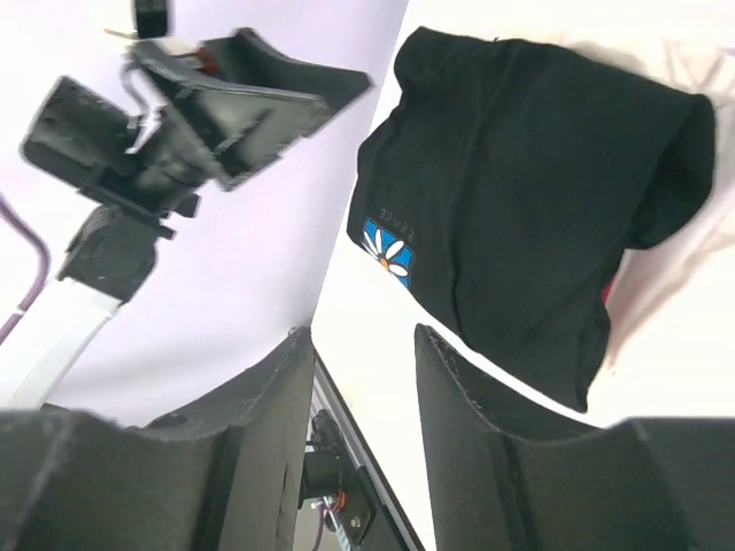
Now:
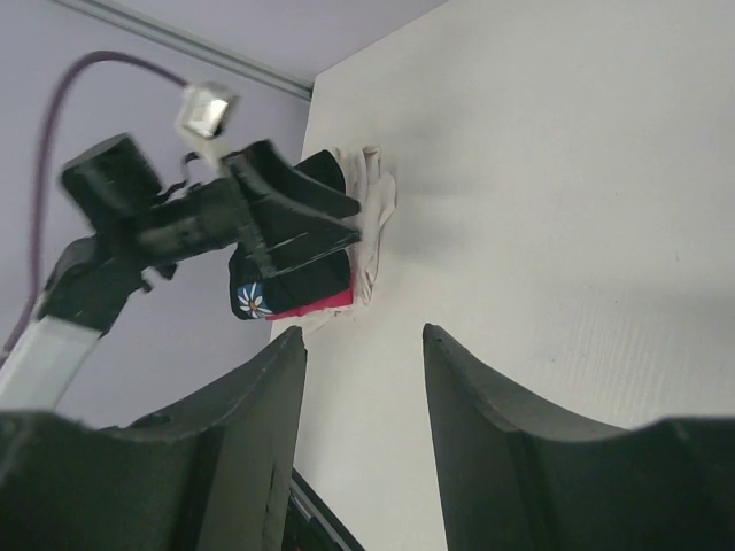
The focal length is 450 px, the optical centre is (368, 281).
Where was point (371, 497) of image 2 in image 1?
hidden
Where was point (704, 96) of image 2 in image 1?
out of view
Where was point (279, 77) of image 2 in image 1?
out of view
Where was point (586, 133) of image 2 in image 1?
out of view
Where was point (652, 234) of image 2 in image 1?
out of view
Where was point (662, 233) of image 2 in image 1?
out of view
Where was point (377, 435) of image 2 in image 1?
hidden
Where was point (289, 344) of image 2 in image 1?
on the gripper
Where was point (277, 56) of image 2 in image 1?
out of view
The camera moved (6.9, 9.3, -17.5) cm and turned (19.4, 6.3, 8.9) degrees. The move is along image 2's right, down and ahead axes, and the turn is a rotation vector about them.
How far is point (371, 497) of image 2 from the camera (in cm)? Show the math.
Match in image 1: hidden, so can't triangulate
Depth by eye ~ 56.1 cm
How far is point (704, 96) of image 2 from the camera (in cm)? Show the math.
Match in image 1: out of view, so can't triangulate
Depth by eye ~ 31.2 cm
